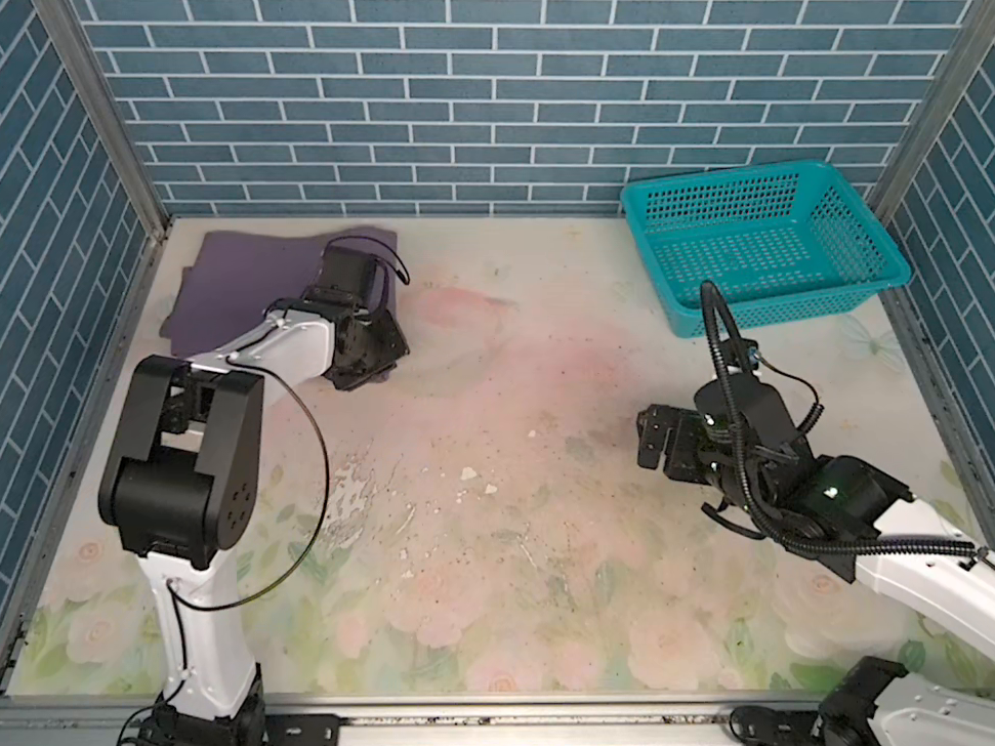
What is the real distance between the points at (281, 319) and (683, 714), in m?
0.58
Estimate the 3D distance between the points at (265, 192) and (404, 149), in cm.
25.4
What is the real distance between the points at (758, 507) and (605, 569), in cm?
33.3
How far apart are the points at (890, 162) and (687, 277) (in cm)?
37.5
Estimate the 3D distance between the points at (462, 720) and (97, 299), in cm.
76.9
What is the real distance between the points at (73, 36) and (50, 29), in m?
0.03
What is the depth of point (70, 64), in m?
1.01
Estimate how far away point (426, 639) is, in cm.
82.8
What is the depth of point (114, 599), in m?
0.85
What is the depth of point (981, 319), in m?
1.01
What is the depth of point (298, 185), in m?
1.23
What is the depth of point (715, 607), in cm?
85.5
